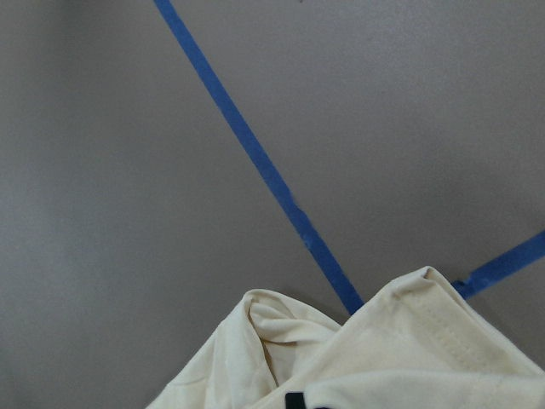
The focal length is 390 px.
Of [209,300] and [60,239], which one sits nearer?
[209,300]

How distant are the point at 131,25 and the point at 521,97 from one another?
0.254 metres

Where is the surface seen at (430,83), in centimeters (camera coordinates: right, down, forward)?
(8.3, -6.4, 20.8)

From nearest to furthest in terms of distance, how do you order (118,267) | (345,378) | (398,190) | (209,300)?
(345,378) → (398,190) → (209,300) → (118,267)

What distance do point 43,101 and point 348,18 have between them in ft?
0.782

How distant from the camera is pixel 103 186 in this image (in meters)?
0.279

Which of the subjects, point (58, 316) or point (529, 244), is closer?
point (529, 244)

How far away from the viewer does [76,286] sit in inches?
10.96

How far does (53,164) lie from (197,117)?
0.127 metres

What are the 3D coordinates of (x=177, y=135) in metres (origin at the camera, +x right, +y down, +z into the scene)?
(-0.064, -0.045, 0.261)

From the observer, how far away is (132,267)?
0.263 meters

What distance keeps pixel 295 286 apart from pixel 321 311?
2.0cm

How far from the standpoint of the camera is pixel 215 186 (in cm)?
24.8

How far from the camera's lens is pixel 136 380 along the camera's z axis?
253mm

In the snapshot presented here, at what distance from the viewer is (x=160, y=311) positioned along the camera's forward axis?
253mm

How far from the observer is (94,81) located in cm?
29.1

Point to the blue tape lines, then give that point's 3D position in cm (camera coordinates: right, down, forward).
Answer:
(255,162), at (-1.1, -2.5, 23.9)

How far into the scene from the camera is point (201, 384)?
23.0 cm
